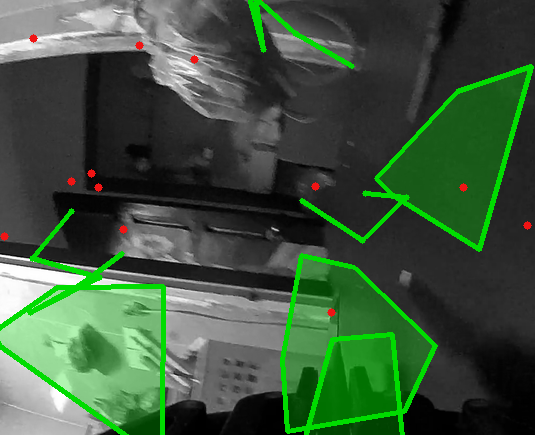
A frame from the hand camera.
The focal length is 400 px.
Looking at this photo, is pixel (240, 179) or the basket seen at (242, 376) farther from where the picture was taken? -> pixel (240, 179)
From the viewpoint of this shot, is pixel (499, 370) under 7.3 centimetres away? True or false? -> false
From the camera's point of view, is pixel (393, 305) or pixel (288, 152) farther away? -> pixel (288, 152)
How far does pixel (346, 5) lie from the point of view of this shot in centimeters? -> 73.7
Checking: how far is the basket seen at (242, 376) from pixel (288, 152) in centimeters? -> 117.9
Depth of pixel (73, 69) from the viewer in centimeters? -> 202.1
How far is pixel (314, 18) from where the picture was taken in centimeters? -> 80.5
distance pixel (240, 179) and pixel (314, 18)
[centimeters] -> 160.1
